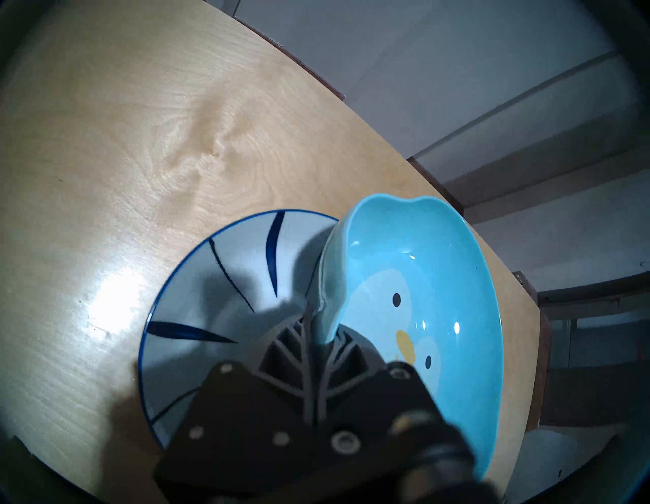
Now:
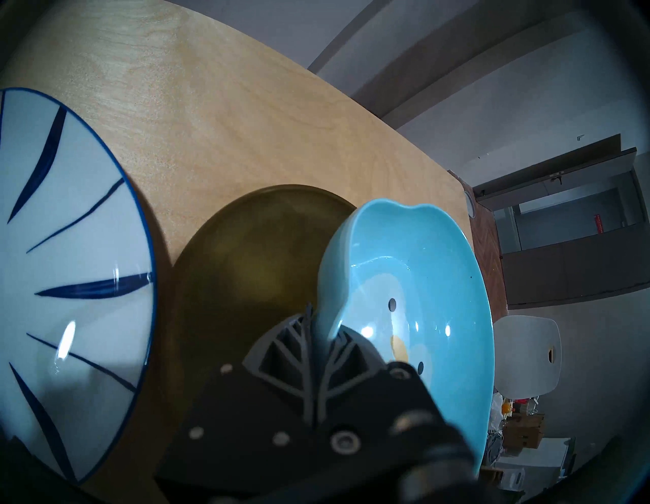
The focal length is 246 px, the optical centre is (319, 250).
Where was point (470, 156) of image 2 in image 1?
[541, 264]
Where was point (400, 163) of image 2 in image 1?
[500, 293]
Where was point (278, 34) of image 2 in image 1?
[395, 124]
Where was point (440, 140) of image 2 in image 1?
[515, 243]
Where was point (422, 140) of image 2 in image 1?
[498, 239]
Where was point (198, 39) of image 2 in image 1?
[408, 194]
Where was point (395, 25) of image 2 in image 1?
[498, 134]
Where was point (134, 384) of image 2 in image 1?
on the gripper
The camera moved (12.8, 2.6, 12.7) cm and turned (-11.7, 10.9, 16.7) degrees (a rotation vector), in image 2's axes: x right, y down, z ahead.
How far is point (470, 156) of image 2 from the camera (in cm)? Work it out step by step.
Same point in image 1: (541, 264)
Lens distortion: too large to triangulate
Depth ≈ 204.8 cm
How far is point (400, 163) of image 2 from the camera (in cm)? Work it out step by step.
Same point in image 1: (500, 293)
Lens distortion: too large to triangulate
Depth ≈ 34.2 cm
